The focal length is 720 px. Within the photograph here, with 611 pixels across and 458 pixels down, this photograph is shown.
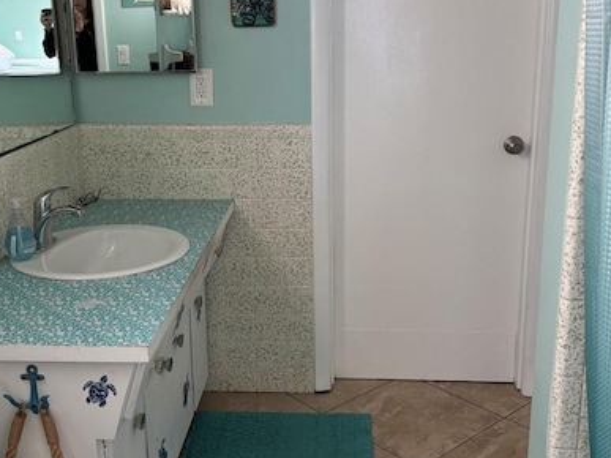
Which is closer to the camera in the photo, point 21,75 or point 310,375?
point 21,75

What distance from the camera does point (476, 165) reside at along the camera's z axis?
107 inches

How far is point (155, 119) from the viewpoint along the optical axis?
2.60m

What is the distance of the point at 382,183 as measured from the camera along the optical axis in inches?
109

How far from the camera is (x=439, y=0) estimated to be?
8.40ft

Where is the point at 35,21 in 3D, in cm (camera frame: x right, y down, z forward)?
(-84, -65, 221)

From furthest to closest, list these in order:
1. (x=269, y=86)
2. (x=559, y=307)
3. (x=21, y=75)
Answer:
(x=269, y=86), (x=21, y=75), (x=559, y=307)

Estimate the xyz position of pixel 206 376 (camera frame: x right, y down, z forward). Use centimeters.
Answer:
(-37, 55, 272)

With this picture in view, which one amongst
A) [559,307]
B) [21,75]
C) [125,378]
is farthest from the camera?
[21,75]

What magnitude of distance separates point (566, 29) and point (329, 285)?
1.70 metres

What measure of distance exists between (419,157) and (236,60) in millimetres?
779

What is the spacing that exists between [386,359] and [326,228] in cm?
65

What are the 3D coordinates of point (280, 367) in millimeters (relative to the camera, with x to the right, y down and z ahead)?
(-100, 545, 2860)

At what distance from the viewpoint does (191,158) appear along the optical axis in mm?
2614

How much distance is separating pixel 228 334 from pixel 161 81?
1.00m

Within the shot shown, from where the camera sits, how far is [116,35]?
249cm

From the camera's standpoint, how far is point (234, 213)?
2673 millimetres

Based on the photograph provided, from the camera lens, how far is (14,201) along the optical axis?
1.94m

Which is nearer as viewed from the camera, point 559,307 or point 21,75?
point 559,307

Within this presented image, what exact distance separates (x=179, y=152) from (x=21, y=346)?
1248 millimetres

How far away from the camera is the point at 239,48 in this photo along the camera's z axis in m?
2.51

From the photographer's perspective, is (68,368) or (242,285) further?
(242,285)

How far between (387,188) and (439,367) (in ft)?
2.58
